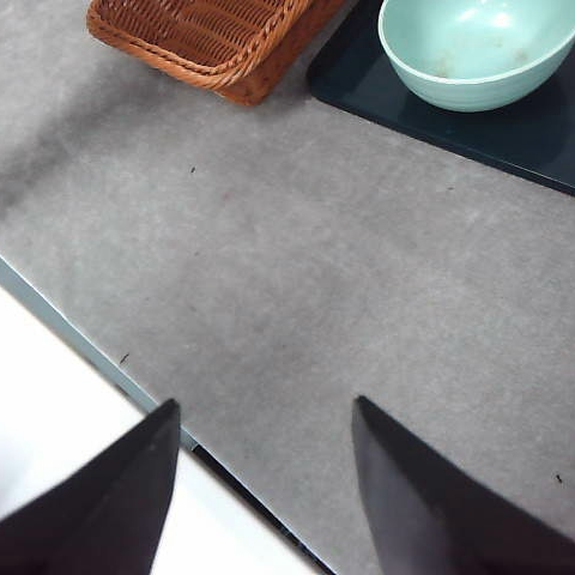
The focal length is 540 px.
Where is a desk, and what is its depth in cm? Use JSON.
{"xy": [290, 264], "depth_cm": 36.8}
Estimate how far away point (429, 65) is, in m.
0.381
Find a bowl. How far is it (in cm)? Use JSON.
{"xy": [482, 49], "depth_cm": 37.8}
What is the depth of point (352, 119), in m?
0.401
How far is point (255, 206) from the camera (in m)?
0.397
